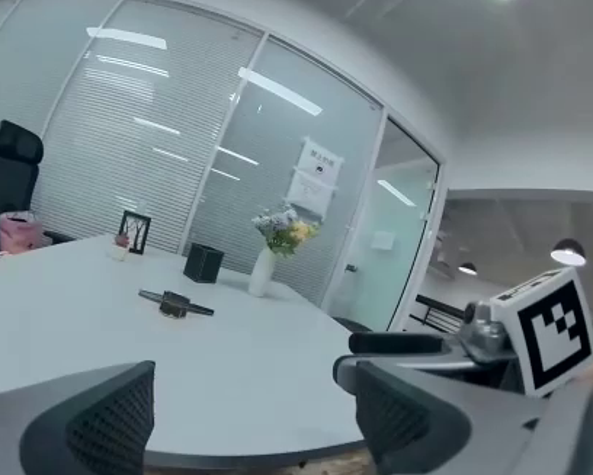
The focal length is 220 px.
**Could you estimate how far the clip at pixel 175,302 is from the camera?
(a) 0.6 ft
(b) 0.3 ft
(c) 2.7 ft
(d) 1.2 ft**
d

**Could you estimate how far the surface at 319,128 is from the camera?
(a) 1.7 ft
(b) 5.0 ft
(c) 1.0 ft
(d) 2.9 ft**
b

**Could you estimate how far the surface at 148,363 is from the camera?
(a) 0.2 ft
(b) 0.5 ft**
a

**Could you estimate how far the surface at 444,372 is from the camera?
(a) 1.7 ft
(b) 0.4 ft
(c) 0.8 ft**
b

**Could you estimate how far the surface at 137,154 is from the camera?
(a) 3.4 ft
(b) 18.2 ft
(c) 10.4 ft
(d) 5.9 ft**
a

**Could you estimate how far the surface at 284,156 is from the camera?
(a) 2.3 ft
(b) 4.6 ft**
b

**Tell me the distance from the viewpoint to the surface at 345,291.
(a) 6.2 ft
(b) 3.4 ft
(c) 1.8 ft
(d) 1.0 ft**
a

**how far away is the surface at 319,128 from the surface at 397,173
(a) 8.9 ft
(b) 1.8 ft
(c) 5.2 ft
(d) 3.0 ft**
d

